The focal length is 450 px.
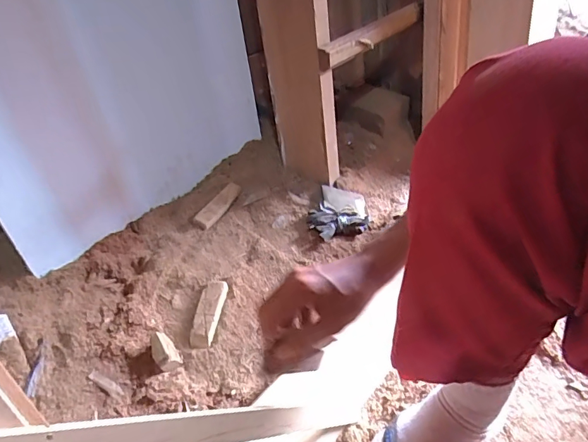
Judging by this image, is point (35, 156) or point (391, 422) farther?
point (35, 156)

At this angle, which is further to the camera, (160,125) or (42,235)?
(160,125)

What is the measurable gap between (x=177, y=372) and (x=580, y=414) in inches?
22.60

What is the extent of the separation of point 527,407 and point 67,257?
30.39 inches

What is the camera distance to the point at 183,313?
72.7cm

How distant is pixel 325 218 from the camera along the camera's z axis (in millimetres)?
857

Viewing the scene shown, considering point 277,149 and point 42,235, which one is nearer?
point 42,235

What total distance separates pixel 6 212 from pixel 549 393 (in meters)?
0.86

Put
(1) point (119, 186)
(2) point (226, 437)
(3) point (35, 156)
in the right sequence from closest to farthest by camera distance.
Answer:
(2) point (226, 437) → (3) point (35, 156) → (1) point (119, 186)

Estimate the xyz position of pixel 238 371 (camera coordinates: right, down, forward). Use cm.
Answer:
(-8.2, 22.1, 65.6)

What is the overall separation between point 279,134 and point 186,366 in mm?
541

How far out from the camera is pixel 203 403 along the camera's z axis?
620 millimetres

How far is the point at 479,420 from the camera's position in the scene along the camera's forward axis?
0.52 metres

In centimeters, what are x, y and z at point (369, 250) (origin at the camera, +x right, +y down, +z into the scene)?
(8.3, 3.2, 48.8)

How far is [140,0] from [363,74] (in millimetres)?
638

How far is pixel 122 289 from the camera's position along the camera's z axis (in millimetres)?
760

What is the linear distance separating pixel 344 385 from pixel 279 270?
0.25 meters

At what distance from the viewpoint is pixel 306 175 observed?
3.282 ft

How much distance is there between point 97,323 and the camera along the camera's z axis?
69.7cm

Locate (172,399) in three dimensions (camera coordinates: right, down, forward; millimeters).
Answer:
(-166, 245, 614)

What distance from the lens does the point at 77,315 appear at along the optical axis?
70.9cm

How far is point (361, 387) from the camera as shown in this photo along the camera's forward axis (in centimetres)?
63.1

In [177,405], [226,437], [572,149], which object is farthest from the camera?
[177,405]
